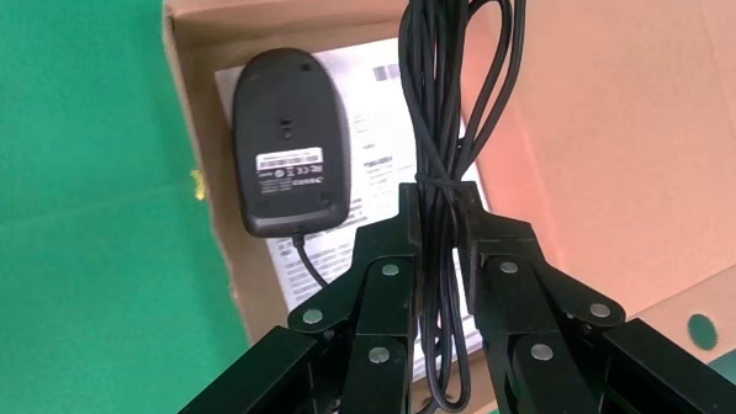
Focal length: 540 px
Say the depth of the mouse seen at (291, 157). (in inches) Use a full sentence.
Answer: The camera sees the mouse seen at (291, 157) at a depth of 10.7in.
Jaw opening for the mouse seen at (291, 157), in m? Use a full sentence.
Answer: Width-wise, the mouse seen at (291, 157) comes in at 0.057m.
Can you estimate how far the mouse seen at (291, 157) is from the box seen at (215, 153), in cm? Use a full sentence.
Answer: The distance from the box seen at (215, 153) to the mouse seen at (291, 157) is 5.0cm.
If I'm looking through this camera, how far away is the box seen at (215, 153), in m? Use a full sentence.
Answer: The box seen at (215, 153) appears at a camera distance of 0.291m.
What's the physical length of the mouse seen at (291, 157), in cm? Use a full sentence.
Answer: Measured along its longest side, the mouse seen at (291, 157) is about 9.4cm.
